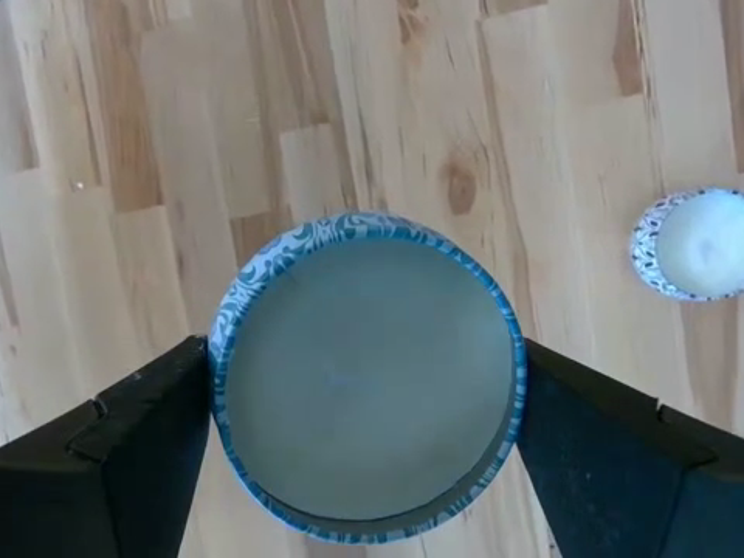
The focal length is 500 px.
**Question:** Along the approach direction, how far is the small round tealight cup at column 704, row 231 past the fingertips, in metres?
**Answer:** 0.168m

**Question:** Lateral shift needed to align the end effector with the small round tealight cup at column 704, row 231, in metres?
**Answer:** right 0.202m

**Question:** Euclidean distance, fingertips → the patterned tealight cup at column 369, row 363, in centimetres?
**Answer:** 1.2cm

